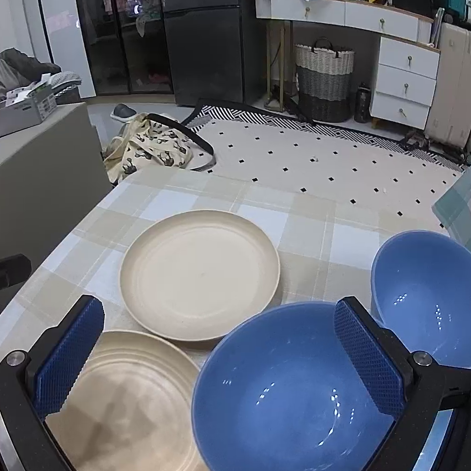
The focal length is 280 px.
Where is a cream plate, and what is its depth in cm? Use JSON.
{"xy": [199, 272], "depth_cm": 35.3}
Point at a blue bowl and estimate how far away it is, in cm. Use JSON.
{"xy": [435, 295], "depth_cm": 24.9}
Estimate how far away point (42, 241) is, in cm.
51.5
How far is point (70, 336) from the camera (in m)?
0.08
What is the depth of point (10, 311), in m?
0.32
